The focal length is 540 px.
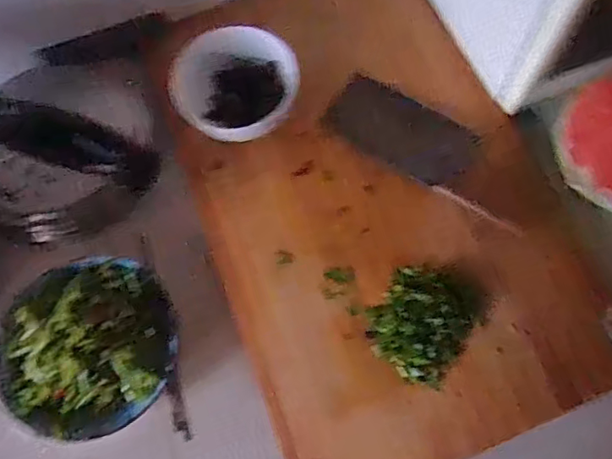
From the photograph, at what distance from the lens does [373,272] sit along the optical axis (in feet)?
2.144

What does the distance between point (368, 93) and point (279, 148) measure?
142 millimetres

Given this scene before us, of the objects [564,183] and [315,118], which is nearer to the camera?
[564,183]

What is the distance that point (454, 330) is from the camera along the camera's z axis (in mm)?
599

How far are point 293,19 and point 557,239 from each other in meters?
0.464

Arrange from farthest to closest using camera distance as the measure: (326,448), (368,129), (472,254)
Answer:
(368,129)
(472,254)
(326,448)

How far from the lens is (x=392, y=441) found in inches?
23.12

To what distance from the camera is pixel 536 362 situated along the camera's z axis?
599mm

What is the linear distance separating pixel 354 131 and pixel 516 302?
0.975ft

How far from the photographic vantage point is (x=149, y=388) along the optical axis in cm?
61.3

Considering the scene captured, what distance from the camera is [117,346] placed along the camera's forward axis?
61.1 centimetres

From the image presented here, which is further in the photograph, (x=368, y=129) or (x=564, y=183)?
(x=368, y=129)

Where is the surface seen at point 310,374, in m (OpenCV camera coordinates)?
(0.007, 0.162, 0.606)

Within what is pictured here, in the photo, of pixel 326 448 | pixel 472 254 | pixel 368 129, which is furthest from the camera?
pixel 368 129

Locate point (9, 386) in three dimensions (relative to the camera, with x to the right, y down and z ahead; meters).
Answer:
(-0.321, 0.172, 0.613)

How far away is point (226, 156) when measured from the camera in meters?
0.680

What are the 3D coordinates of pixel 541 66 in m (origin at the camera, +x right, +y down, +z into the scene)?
(0.274, -0.189, 0.616)

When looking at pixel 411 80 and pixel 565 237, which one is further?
pixel 411 80

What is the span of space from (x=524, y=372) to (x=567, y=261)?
14.4 cm

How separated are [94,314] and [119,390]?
0.088 metres

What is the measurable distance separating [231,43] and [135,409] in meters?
0.439

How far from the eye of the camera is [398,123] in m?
0.709

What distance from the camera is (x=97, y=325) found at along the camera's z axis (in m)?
0.609
